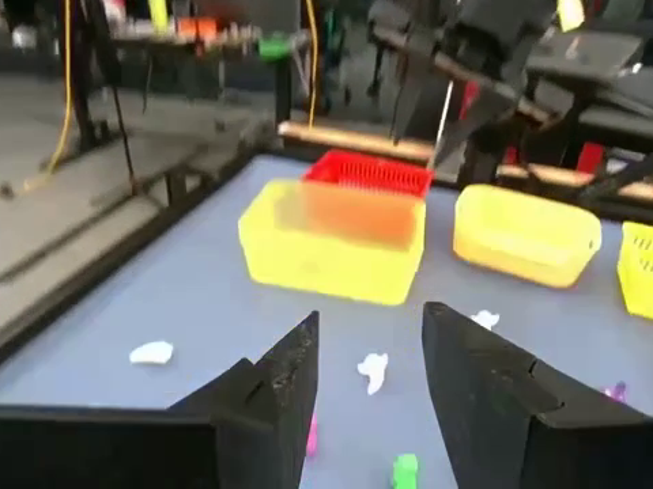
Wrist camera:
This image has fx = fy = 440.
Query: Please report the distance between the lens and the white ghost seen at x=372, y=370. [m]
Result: Approx. 0.369 m
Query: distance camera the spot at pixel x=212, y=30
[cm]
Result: Approx. 212.0 cm
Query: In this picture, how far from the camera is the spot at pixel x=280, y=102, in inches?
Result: Approx. 88.7 in
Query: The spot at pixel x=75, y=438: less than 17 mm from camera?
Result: No
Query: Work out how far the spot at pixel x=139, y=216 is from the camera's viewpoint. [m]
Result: Approx. 2.148 m
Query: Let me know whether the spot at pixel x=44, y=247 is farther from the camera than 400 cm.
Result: No
